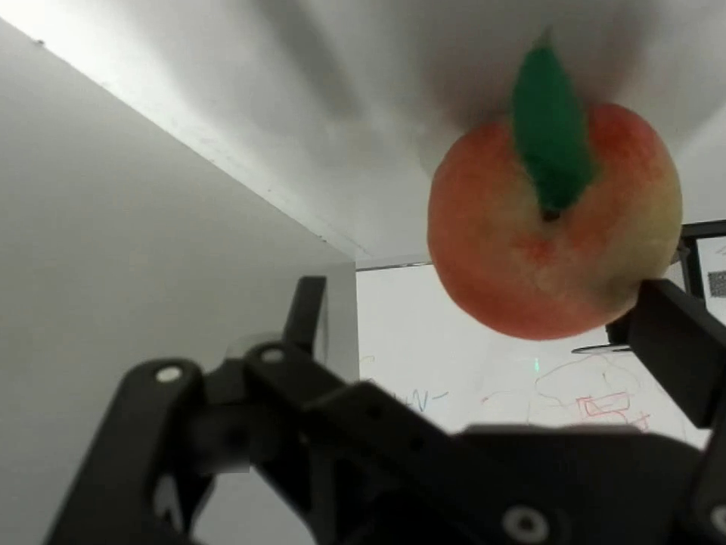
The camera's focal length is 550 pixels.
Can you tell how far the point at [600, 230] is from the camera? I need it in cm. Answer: About 14 cm from the camera.
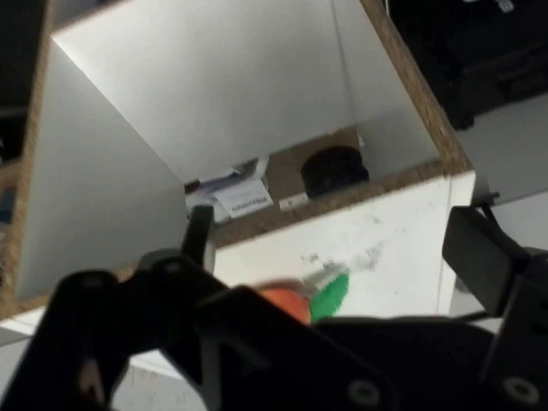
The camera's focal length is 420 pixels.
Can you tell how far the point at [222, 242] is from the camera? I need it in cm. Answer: About 25 cm from the camera.
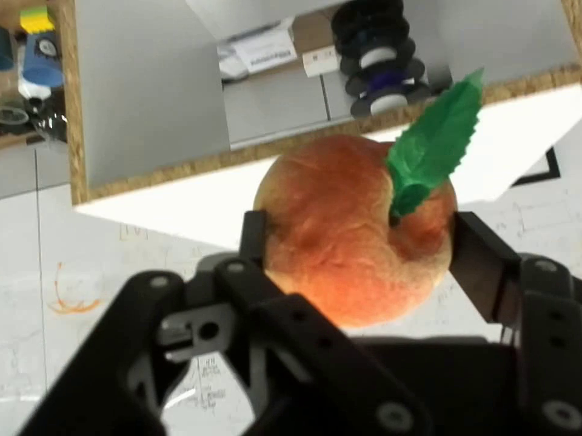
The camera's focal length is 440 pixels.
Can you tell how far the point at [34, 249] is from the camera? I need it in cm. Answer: About 161 cm from the camera.
